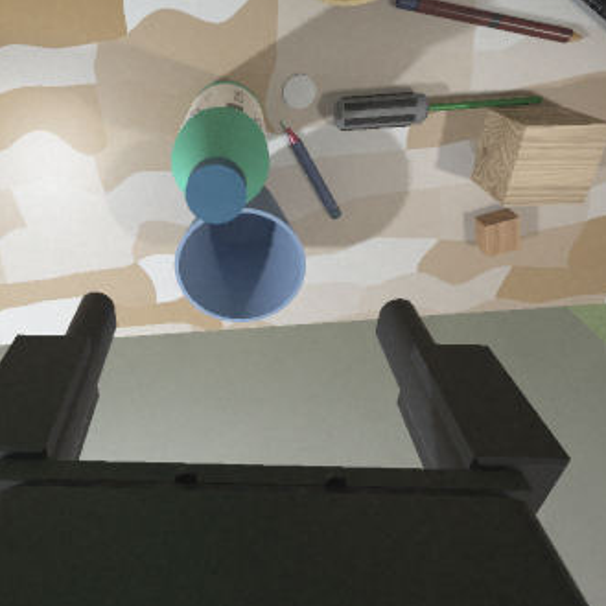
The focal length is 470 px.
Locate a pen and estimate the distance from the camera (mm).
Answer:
(314, 174), 377 mm

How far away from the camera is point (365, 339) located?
86.6cm

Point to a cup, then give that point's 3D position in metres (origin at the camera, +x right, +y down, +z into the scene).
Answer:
(242, 262), at (-0.054, -0.035, 0.391)

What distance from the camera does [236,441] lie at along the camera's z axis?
0.677 meters

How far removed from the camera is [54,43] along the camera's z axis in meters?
0.304

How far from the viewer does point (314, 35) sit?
0.329 m

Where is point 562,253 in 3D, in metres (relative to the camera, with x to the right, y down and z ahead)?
(0.221, -0.046, 0.458)

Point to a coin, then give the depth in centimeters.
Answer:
[299, 91], 34.7 centimeters

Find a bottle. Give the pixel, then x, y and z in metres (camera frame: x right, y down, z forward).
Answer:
[218, 142], at (-0.045, -0.083, 0.232)

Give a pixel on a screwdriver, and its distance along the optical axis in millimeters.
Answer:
(404, 109), 346 millimeters

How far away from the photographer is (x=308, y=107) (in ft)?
1.169

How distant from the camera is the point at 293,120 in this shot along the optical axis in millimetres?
360

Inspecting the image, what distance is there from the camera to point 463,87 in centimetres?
36.5

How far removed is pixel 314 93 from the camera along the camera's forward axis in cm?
34.9

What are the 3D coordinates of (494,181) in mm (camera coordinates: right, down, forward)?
(136, -91, 371)

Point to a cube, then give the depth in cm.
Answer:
(538, 155), 34.4 cm
